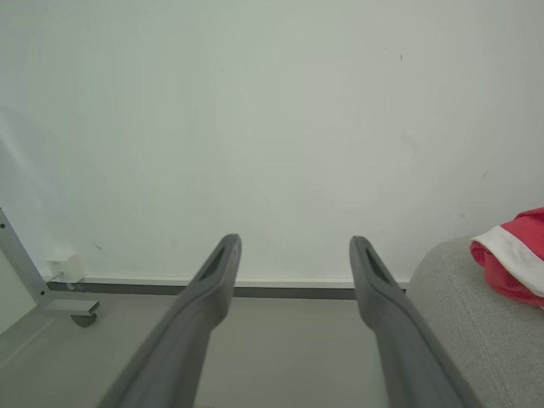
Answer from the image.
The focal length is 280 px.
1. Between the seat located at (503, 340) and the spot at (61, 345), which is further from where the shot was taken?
The spot at (61, 345).
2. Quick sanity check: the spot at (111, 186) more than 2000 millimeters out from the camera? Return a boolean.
False
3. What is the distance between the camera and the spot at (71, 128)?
75.0 centimeters.
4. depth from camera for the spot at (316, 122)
59.1 centimeters.
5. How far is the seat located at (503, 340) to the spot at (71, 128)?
94.4 centimeters.
